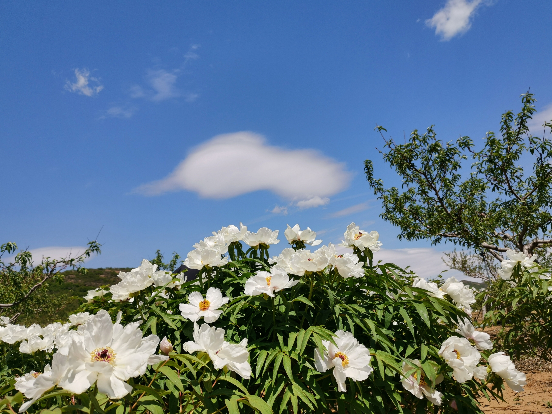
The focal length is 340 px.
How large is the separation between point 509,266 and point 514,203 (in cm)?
629

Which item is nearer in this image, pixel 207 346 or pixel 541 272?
pixel 207 346

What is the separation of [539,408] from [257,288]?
4.11m

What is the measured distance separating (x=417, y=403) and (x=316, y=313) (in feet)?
1.95

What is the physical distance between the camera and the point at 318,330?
129 centimetres

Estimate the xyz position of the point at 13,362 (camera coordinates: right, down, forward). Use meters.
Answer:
(-1.60, 0.95, 2.09)

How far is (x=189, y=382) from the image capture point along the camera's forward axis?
120 centimetres

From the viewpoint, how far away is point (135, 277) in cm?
151

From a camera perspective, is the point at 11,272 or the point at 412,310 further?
the point at 11,272

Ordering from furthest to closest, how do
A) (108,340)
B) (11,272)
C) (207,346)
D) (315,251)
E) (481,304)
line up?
(11,272) → (481,304) → (315,251) → (207,346) → (108,340)

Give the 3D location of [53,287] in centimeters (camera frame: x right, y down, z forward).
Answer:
(-1433, 517, 2216)

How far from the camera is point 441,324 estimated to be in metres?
1.80

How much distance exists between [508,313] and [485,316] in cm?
22

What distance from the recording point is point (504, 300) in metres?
2.48

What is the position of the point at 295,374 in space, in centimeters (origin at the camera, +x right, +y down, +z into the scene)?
(8, 65, 133)

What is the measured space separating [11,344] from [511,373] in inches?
110

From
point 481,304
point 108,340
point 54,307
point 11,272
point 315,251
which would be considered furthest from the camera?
point 54,307

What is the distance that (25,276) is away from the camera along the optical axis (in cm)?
648

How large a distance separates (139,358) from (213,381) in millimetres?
482

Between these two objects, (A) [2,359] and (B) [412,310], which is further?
(A) [2,359]

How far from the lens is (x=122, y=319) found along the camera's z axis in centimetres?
179

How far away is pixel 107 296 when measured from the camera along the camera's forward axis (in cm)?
245

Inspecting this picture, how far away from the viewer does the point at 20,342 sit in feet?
7.06
